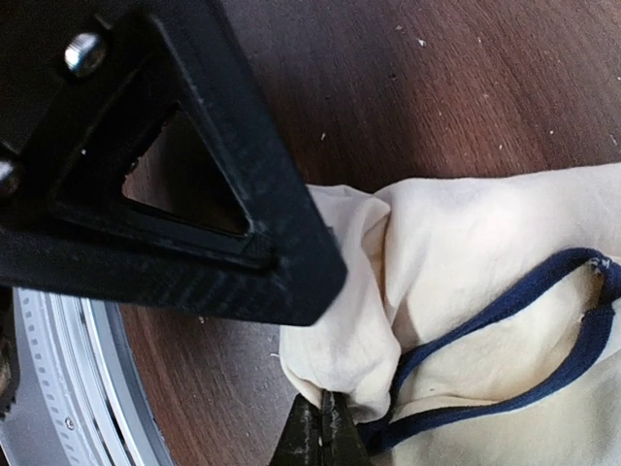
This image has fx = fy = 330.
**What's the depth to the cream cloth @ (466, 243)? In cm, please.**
Maybe 7.7 centimeters.

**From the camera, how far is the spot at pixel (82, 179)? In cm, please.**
Roughly 4.9 centimeters.

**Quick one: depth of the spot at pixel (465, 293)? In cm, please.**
Estimated at 7.7 centimeters.

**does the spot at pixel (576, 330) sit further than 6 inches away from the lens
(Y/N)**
N

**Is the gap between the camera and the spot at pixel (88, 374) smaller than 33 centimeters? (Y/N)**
Y

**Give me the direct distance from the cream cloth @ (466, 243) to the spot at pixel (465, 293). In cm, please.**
About 1.3 centimeters apart.

